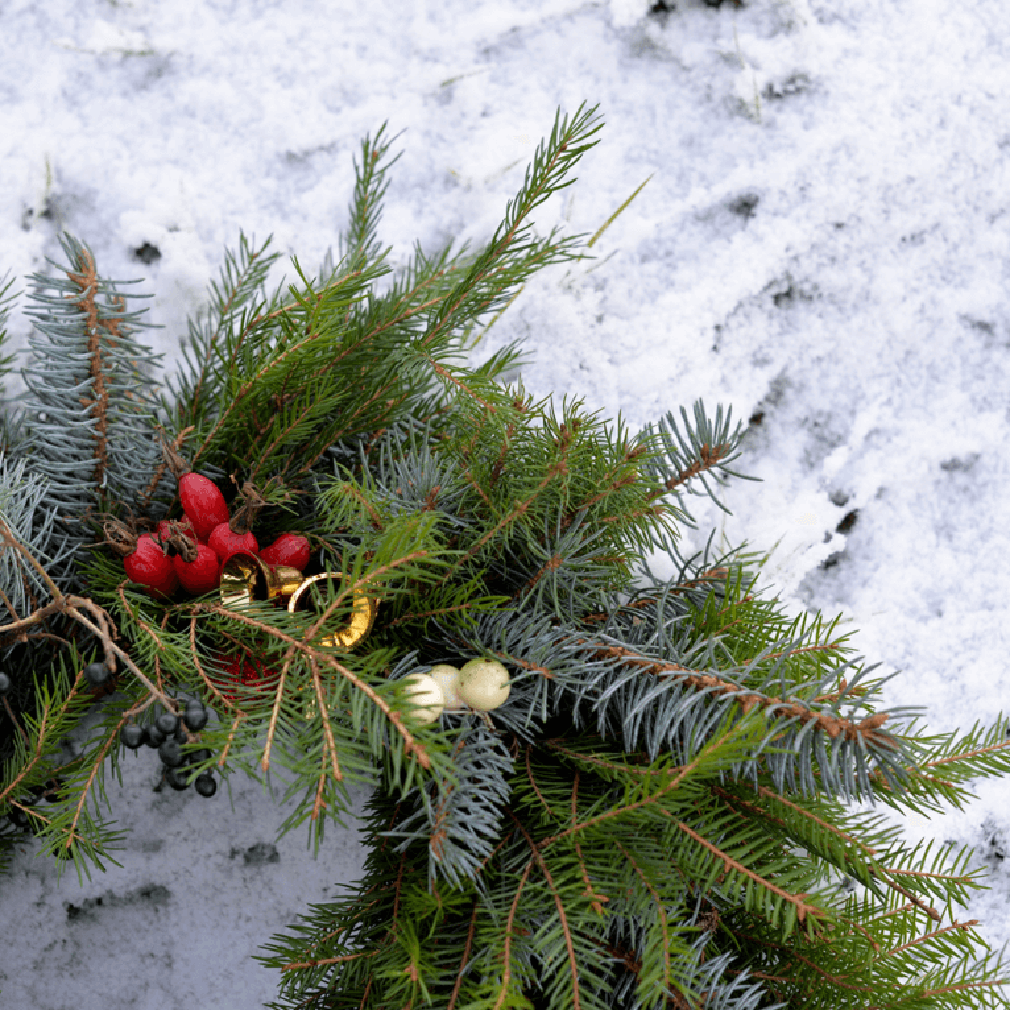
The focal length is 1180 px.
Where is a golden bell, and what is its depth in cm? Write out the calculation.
Location: (356, 615)
Opposite edges: (296, 590), (369, 629)
Size in pixels = sqrt((369 - 296)^2 + (629 - 590)^2) = 83 px
Actual size ≈ 2.6 cm
Depth = focal length * actual size / size in pixels = 1180 * 2.6 / 83 = 37.0 cm
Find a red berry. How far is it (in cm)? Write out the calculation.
Location: (202, 504)
Opposite edges: (190, 474), (210, 534)
Size in pixels = sqrt((210 - 190)^2 + (534 - 474)^2) = 63 px
Actual size ≈ 2.1 cm
Depth = focal length * actual size / size in pixels = 1180 * 2.1 / 63 = 39.3 cm
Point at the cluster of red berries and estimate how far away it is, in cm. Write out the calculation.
Location: (202, 545)
Opposite edges: (124, 557), (303, 537)
Size in pixels = sqrt((303 - 124)^2 + (557 - 537)^2) = 180 px
Actual size ≈ 5.8 cm
Depth = focal length * actual size / size in pixels = 1180 * 5.8 / 180 = 38.0 cm
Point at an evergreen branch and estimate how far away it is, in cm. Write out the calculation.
Location: (514, 227)
Opposite edges: (427, 346), (594, 108)
Size in pixels = sqrt((594 - 427)^2 + (346 - 108)^2) = 291 px
Actual size ≈ 9.2 cm
Depth = focal length * actual size / size in pixels = 1180 * 9.2 / 291 = 37.3 cm
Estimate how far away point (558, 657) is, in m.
0.36
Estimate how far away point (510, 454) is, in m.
0.36
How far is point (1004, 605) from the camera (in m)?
0.51
